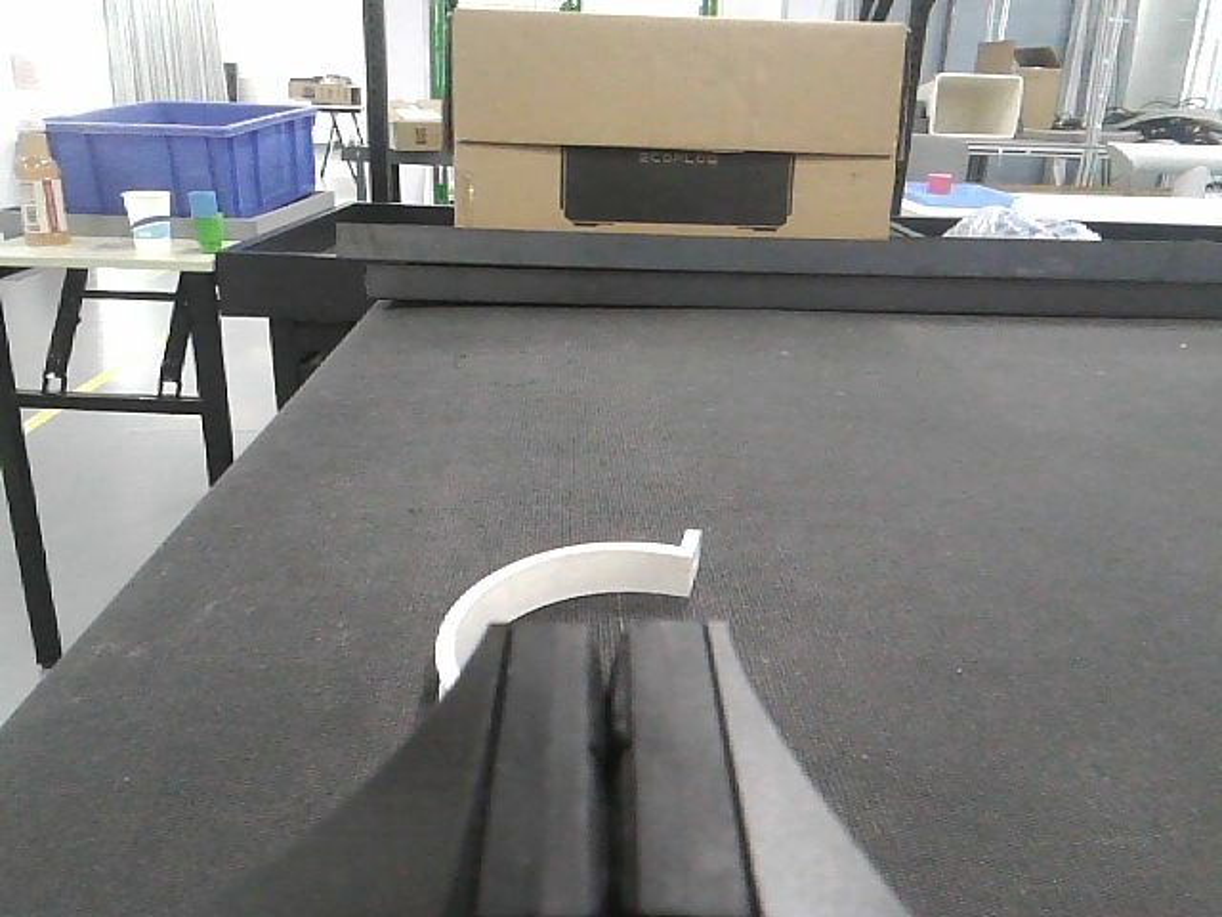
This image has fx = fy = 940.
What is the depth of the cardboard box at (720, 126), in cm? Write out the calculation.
Real size ≈ 47.0 cm
Edge pixels: (453, 117), (898, 132)
Size in pixels = √((898 - 453)² + (132 - 117)²) = 445 px
Depth = focal length · real size / size in pixels = 940 · 47.0 / 445 = 99.3 cm
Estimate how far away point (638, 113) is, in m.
0.99
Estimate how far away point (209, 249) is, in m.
1.53
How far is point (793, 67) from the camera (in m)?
0.97
